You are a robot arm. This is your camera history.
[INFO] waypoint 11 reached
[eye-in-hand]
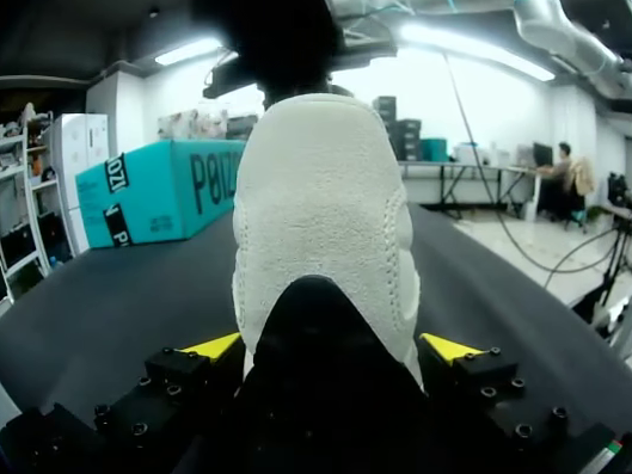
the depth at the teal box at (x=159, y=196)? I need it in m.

0.34

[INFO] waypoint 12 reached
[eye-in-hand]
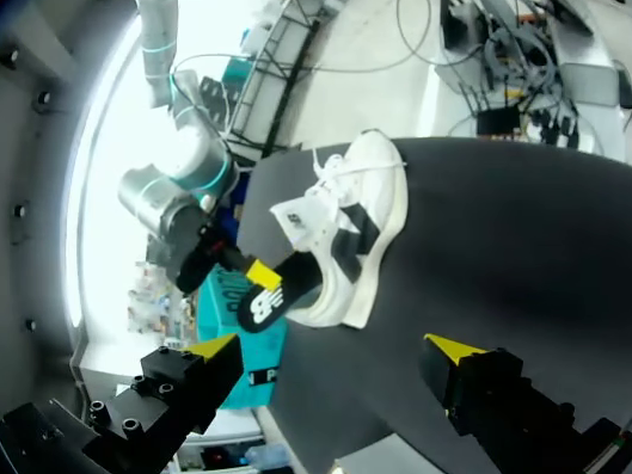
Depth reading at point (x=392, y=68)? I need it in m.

1.49

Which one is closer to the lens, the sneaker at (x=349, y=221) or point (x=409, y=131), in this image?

sneaker at (x=349, y=221)

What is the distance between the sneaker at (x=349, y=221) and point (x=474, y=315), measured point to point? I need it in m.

0.19

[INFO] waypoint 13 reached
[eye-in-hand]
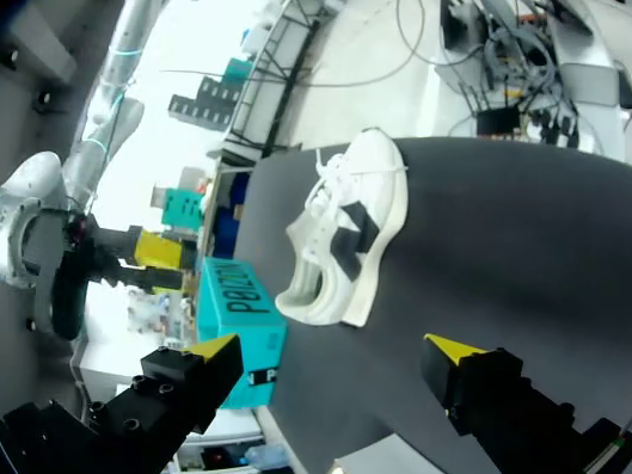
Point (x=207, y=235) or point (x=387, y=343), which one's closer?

point (x=387, y=343)

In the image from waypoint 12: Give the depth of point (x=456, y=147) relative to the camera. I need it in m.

0.26

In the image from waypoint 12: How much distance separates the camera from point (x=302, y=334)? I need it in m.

0.49

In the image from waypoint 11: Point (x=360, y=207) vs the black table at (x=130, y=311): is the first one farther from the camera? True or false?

False

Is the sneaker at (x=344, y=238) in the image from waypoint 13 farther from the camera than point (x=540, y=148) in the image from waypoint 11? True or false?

False

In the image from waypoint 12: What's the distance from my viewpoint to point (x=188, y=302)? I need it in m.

2.76

